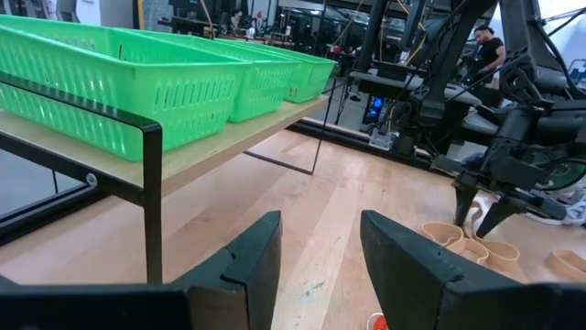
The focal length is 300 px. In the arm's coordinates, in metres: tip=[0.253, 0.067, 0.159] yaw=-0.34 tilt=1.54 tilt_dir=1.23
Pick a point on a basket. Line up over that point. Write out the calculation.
Basket: at (171, 82)
Going straight down, the gripper lands: below the picture
Offset right in the picture ≈ -0.083 m
Offset up in the picture ≈ 0.069 m
Picture right, in the arm's axes = (cos(yaw), sin(yaw)) = (cos(-0.34), sin(-0.34)) = (0.943, -0.333)
Picture up, in the arm's axes = (-sin(yaw), cos(yaw)) = (0.333, 0.943)
Move = offset right × picture right + offset up × picture up = -0.083 × (0.943, -0.333) + 0.069 × (0.333, 0.943) = (-0.055, 0.093) m
New position = tip + move = (0.253, 0.067) + (-0.055, 0.093) = (0.198, 0.160) m
Distance to move = √((-0.055)² + 0.093²) = 0.108 m
Lined up to begin with (within 0.02 m)? 0.108 ≥ 0.02, so no
